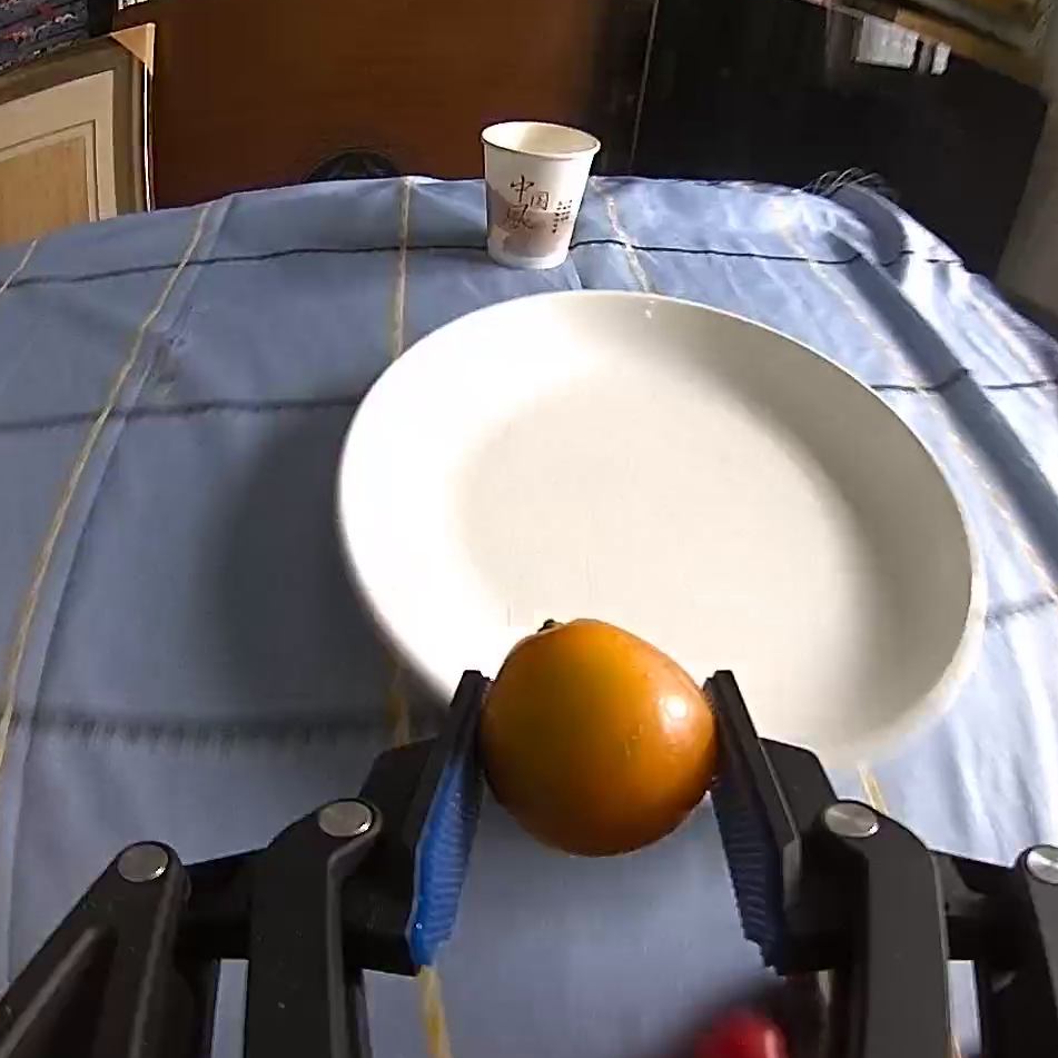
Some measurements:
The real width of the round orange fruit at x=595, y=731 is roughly 3.7 centimeters.
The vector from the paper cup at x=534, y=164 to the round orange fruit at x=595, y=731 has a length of 36.2 centimeters.
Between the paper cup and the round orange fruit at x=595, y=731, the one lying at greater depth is the paper cup.
